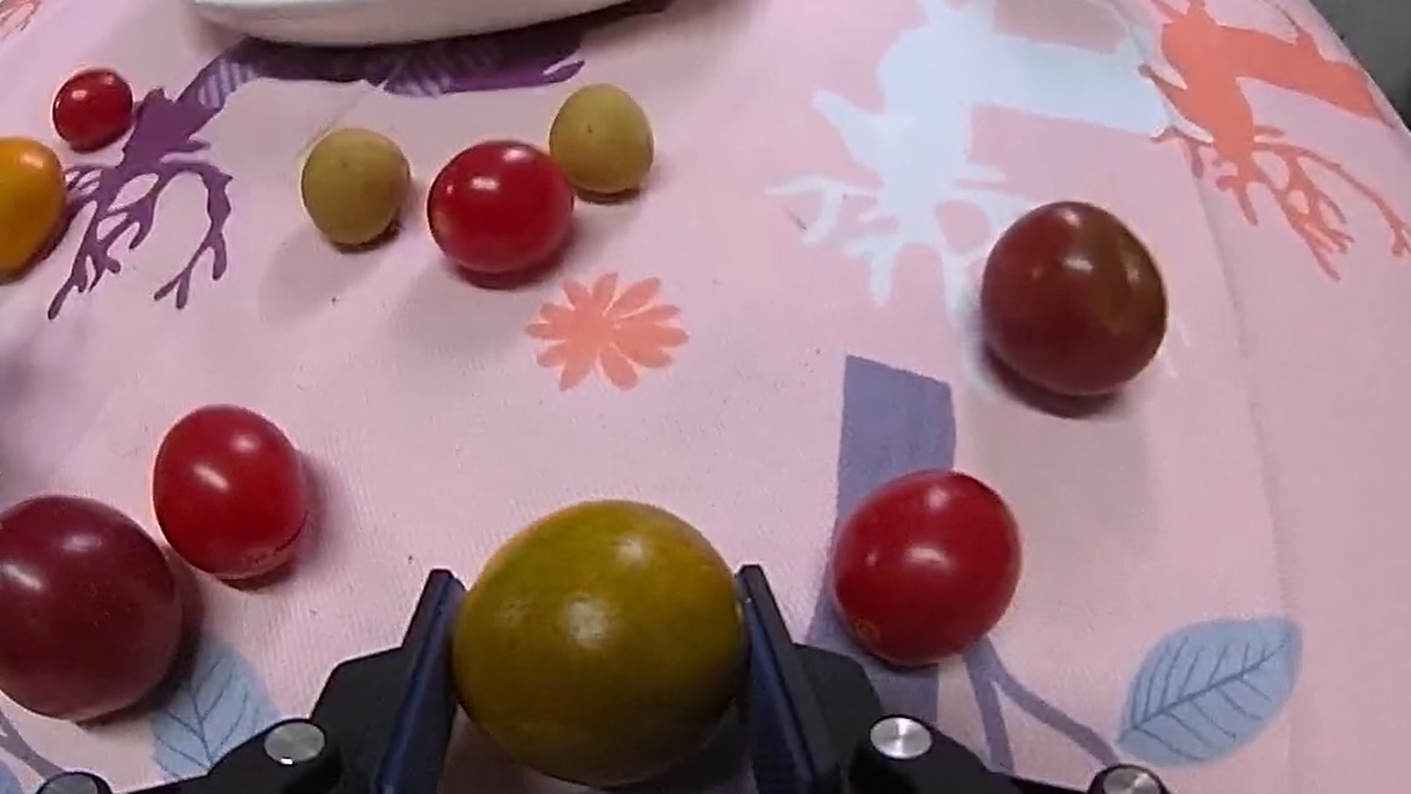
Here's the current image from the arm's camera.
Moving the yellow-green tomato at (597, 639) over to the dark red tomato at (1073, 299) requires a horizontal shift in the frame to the right.
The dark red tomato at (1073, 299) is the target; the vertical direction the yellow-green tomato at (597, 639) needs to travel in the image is up.
